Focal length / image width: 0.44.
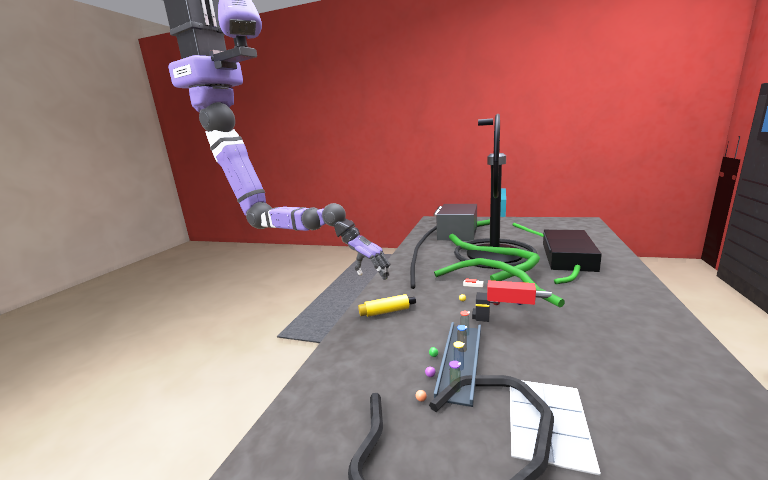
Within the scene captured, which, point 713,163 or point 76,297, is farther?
point 76,297

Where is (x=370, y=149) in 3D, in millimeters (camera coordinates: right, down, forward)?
(-153, -1023, 3954)

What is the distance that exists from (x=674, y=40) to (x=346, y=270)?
348.3 cm

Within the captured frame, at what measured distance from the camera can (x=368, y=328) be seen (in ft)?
3.756

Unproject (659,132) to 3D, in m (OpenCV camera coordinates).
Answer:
(2.439, -0.952, 3.096)

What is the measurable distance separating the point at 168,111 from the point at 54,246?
2109mm

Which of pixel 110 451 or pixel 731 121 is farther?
pixel 731 121

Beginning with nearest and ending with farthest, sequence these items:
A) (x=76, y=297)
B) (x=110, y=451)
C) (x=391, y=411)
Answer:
(x=391, y=411) < (x=110, y=451) < (x=76, y=297)

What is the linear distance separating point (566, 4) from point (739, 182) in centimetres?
199.5

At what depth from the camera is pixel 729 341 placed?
2142 millimetres

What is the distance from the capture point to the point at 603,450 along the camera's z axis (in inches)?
26.47

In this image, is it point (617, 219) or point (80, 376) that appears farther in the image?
point (617, 219)

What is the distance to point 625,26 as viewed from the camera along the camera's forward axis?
294.2cm

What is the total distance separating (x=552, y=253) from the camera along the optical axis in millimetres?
1449

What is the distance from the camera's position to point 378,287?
1.433m

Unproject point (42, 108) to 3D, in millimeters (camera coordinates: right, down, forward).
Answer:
(-3453, -1329, 3536)

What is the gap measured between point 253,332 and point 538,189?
2968mm

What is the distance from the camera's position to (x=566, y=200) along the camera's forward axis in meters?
3.499

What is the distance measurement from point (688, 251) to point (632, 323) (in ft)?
10.182

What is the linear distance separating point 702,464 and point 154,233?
5516mm

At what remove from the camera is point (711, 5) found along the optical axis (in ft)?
9.000

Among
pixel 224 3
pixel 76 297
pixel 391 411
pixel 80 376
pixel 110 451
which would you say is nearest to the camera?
pixel 391 411

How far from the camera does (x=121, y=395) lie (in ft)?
6.841
